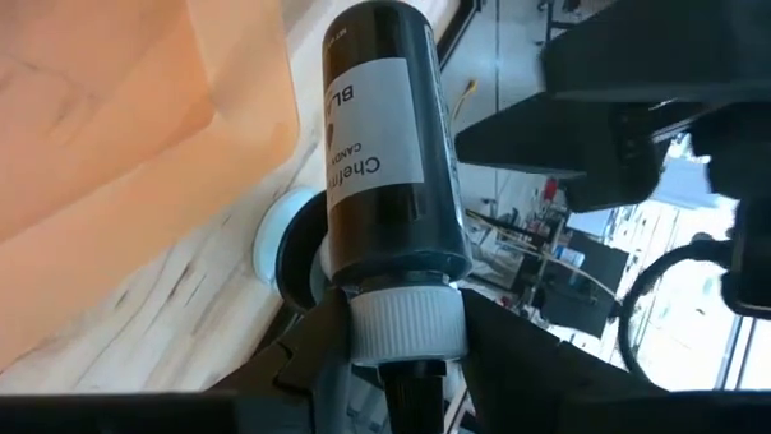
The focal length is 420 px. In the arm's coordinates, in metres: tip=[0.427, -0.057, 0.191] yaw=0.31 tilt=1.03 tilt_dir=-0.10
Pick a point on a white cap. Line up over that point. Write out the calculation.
White cap: pixel (406, 318)
Going straight down, the gripper lands at: (21, 117)
Error right in the picture: about -0.014 m (as if seen from straight overhead; perspective puts the point's pixel right of the landing spot)
Error up in the picture: about 0.014 m (as if seen from straight overhead; perspective puts the point's pixel below the landing spot)
Picture right, in the arm's axes = (cos(yaw), sin(yaw)) = (cos(0.31), sin(0.31)) = (0.952, 0.305)
Picture up, in the arm's axes = (-sin(yaw), cos(yaw)) = (-0.305, 0.952)
Move = error right * picture right + error up * picture up = -0.014 * (0.952, 0.305) + 0.014 * (-0.305, 0.952) = (-0.018, 0.009) m
Goal = tip + move = (0.427, -0.057) + (-0.018, 0.009) = (0.409, -0.048) m
Length of the move = sqrt((-0.018)^2 + 0.009^2) = 0.02012 m
Lined up already (within 0.02 m)? 0.02012 >= 0.02, so no
